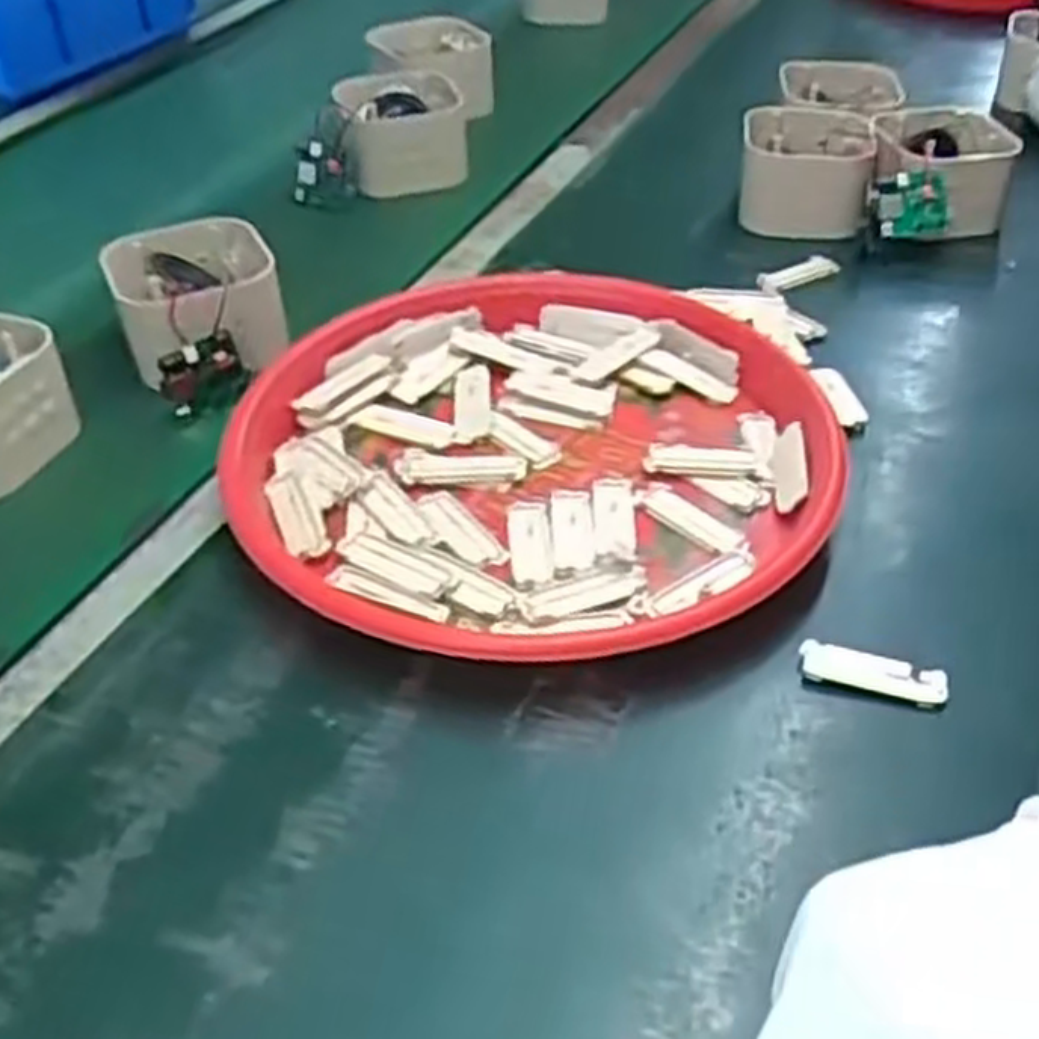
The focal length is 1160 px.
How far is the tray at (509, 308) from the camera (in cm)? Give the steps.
Endpoints: (218, 465), (847, 465)
Actual span ≈ 31.8 cm
Span in pixels = 847 - 218 = 629 px
Distance = focal length × actual span / span in pixels = 1160 × 31.8 / 629 = 58.6 cm
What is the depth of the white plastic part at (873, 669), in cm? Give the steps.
Endpoints: (798, 657), (949, 694)
Actual span ≈ 6.5 cm
Span in pixels = √((949 - 798)² + (694 - 657)²) = 155 px
Distance = focal length × actual span / span in pixels = 1160 × 6.5 / 155 = 48.6 cm
